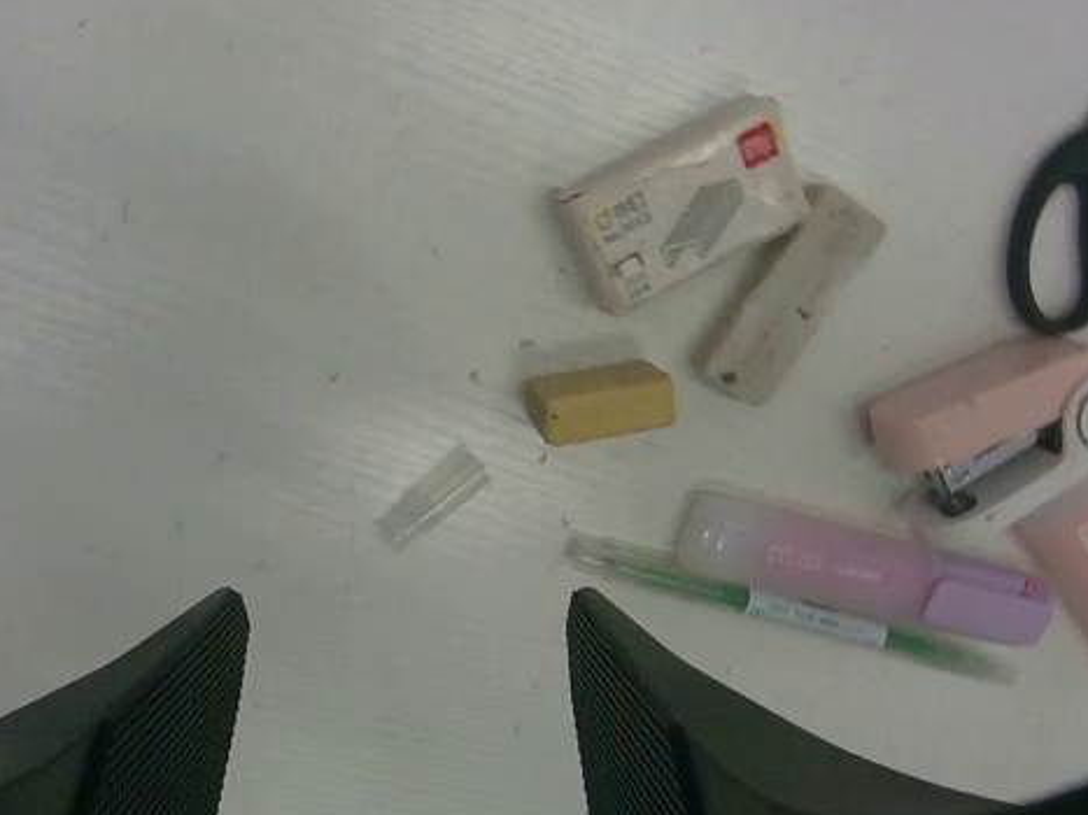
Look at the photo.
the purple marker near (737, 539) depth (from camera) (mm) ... 251
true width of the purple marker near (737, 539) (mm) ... 24
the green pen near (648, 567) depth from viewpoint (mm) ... 261
